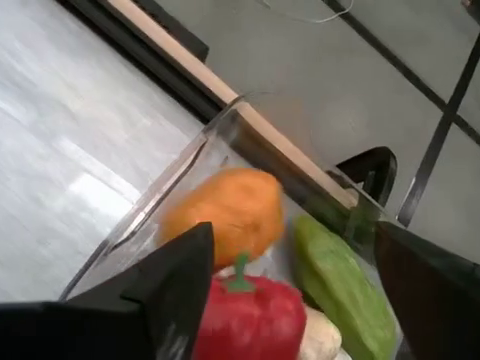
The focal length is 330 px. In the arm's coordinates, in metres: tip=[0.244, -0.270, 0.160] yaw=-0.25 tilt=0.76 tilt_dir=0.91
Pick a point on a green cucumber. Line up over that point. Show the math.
Green cucumber: at (335, 285)
Going straight down, the gripper lands at: (223, 261)
Error right in the image ≈ 0.088 m
Error up in the image ≈ -0.012 m
Image right, in the arm's axes = (cos(yaw), sin(yaw)) = (cos(-0.25), sin(-0.25)) = (0.969, -0.247)
Image up, in the arm's axes = (-sin(yaw), cos(yaw)) = (0.247, 0.969)
Move = error right × image right + error up × image up = 0.088 × (0.969, -0.247) + (-0.012) × (0.247, 0.969) = (0.082, -0.033) m
Target = tip + move = (0.244, -0.270) + (0.082, -0.033) = (0.326, -0.303) m
Distance to move = √(0.082² + (-0.033)²) = 0.088 m
Lined up before moving (within 0.02 m)? 0.088 ≥ 0.02, so no
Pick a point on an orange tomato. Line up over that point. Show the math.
Orange tomato: at (225, 219)
Going straight down, the gripper lands at: (223, 261)
Error right in the image ≈ 0.000 m
Error up in the image ≈ 0.025 m
Image right, in the arm's axes = (cos(yaw), sin(yaw)) = (cos(-0.25), sin(-0.25)) = (0.969, -0.247)
Image up, in the arm's axes = (-sin(yaw), cos(yaw)) = (0.247, 0.969)
Move = error right × image right + error up × image up = 0.000 × (0.969, -0.247) + 0.025 × (0.247, 0.969) = (0.006, 0.024) m
Target = tip + move = (0.244, -0.270) + (0.006, 0.024) = (0.250, -0.246) m
Distance to move = √(0.006² + 0.024²) = 0.025 m
Lined up before moving (within 0.02 m)? 0.025 ≥ 0.02, so no
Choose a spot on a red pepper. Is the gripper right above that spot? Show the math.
Red pepper: at (251, 319)
Going straight down, the gripper lands at: (223, 261)
Error right in the image ≈ 0.010 m
Error up in the image ≈ -0.031 m
Image right, in the arm's axes = (cos(yaw), sin(yaw)) = (cos(-0.25), sin(-0.25)) = (0.969, -0.247)
Image up, in the arm's axes = (-sin(yaw), cos(yaw)) = (0.247, 0.969)
Move = error right × image right + error up × image up = 0.010 × (0.969, -0.247) + (-0.031) × (0.247, 0.969) = (0.002, -0.033) m
Target = tip + move = (0.244, -0.270) + (0.002, -0.033) = (0.246, -0.303) m
Distance to move = √(0.002² + (-0.033)²) = 0.033 m
Lined up (within 0.02 m)? 0.033 ≥ 0.02, so no
